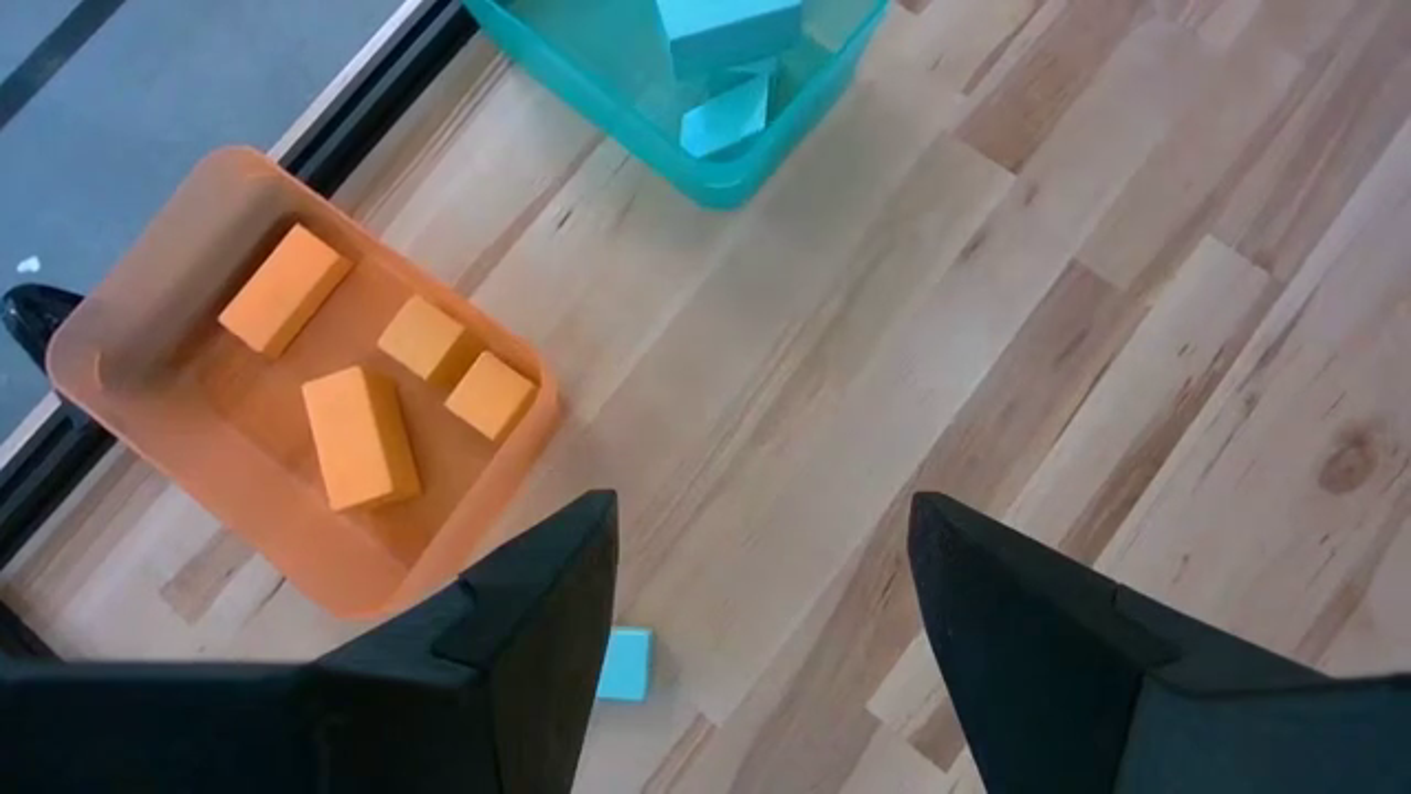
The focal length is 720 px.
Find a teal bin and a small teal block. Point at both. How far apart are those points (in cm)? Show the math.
Teal bin: at (686, 162), depth ≈ 30.3 cm
Small teal block: at (625, 660), depth ≈ 31.1 cm
Difference in the image plane ≈ 21.6 cm
Depth difference = 31.1 - 30.3 = 0.8 cm
Distance = √(difference in the image plane² + depth difference²) = √(21.6² + 0.8²) = 21.6 cm
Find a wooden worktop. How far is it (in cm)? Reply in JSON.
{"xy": [1059, 331], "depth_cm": 33.6}
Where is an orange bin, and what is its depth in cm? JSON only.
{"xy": [133, 398], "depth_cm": 32.4}
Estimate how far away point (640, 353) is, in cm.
34.4
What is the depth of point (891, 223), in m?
0.35
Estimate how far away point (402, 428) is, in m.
0.34
